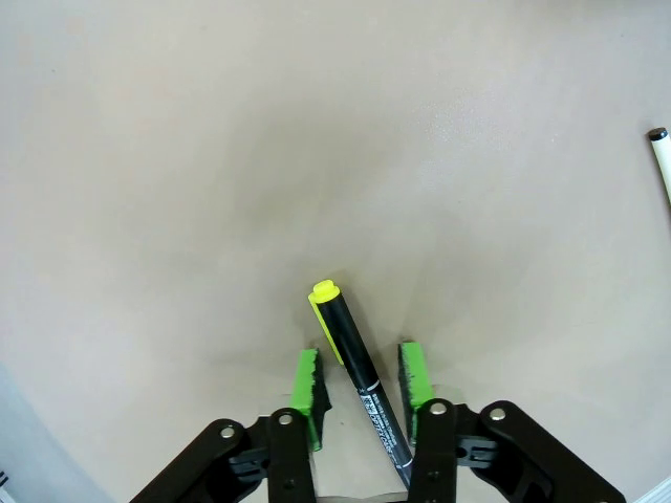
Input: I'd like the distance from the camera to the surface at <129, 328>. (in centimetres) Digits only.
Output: 16
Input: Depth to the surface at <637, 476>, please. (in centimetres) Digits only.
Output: 18
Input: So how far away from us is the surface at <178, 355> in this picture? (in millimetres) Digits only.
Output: 167
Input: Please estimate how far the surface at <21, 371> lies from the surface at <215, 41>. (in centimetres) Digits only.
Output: 24
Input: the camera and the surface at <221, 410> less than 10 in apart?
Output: Yes
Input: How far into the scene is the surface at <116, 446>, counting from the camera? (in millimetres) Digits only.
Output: 193
